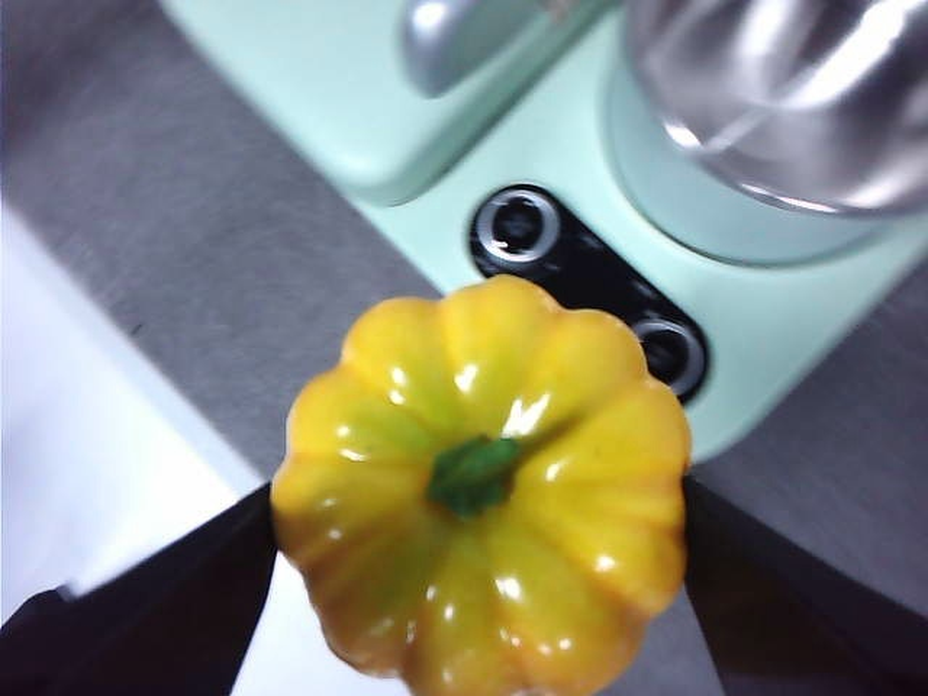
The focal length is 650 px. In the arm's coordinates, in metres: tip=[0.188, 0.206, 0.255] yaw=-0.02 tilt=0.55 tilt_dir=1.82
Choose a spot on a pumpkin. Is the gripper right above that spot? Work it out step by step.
Pumpkin: at (482, 483)
Where the gripper would land: (480, 502)
Offset right in the image ~ 0.003 m
Offset up in the image ~ 0.004 m
Image right, in the arm's axes = (cos(yaw), sin(yaw)) = (cos(-0.02), sin(-0.02)) = (1.000, -0.020)
Image up, in the arm's axes = (-sin(yaw), cos(yaw)) = (0.020, 1.000)
Move = offset right * image right + offset up * image up = 0.003 * (1.000, -0.020) + 0.004 * (0.020, 1.000) = (0.003, 0.004) m
Target = tip + move = (0.188, 0.206) + (0.003, 0.004) = (0.191, 0.210) m
Length of the move = sqrt(0.003**2 + 0.004**2) = 0.005 m
Lined up (within 0.02 m)? 0.005 < 0.02, so yes
